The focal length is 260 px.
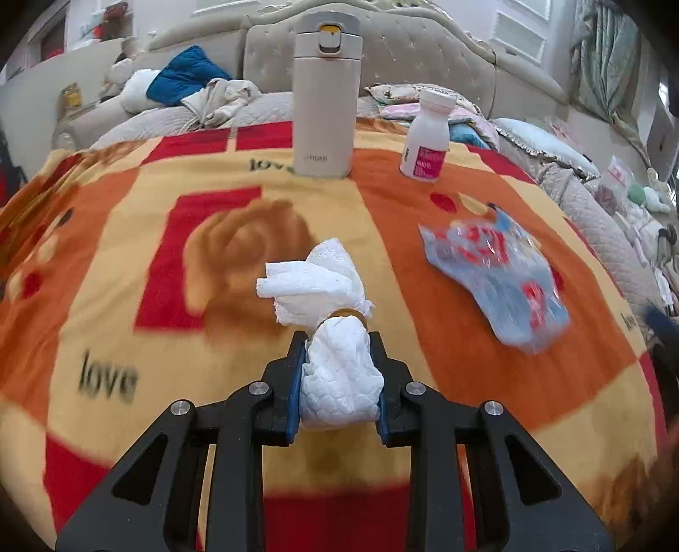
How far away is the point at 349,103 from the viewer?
205mm

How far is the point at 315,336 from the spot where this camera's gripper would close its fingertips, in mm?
36

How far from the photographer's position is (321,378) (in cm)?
8.4

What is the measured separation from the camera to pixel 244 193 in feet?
0.738

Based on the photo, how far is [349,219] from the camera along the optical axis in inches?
8.22

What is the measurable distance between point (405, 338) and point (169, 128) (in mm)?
1158

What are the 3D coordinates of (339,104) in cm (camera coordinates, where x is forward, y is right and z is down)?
(20.0, 0.3, -15.7)

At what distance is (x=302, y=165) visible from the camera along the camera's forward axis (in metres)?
0.243

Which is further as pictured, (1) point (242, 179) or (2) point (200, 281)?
(1) point (242, 179)

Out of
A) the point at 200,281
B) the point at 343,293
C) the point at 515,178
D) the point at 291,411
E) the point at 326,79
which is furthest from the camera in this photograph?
the point at 515,178

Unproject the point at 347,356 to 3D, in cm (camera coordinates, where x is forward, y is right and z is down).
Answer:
(8.8, 0.4, 2.7)

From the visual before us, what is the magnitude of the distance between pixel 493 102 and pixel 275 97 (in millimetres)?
1318

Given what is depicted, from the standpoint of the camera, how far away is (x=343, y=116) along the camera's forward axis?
21.2cm

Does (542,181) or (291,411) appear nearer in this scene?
(291,411)

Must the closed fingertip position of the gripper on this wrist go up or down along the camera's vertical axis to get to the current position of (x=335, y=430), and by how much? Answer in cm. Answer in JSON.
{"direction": "down", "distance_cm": 3.8}

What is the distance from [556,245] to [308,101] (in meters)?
0.307

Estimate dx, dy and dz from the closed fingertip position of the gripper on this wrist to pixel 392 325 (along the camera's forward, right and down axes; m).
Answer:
(0.018, 0.033, -0.007)

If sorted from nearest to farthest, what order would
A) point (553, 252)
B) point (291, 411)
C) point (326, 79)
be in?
1. point (291, 411)
2. point (326, 79)
3. point (553, 252)

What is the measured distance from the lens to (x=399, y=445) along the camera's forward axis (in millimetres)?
67

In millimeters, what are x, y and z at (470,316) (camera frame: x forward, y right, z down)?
(157, 90, 26)

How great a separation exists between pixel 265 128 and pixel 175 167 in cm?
16.9

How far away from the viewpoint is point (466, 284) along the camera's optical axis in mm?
163

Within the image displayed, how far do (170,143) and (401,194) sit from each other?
0.369m

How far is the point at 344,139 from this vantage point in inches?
9.05

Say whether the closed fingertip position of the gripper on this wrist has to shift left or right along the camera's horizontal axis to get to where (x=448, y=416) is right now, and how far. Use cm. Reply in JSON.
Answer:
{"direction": "right", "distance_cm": 3.4}

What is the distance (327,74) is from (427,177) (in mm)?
158
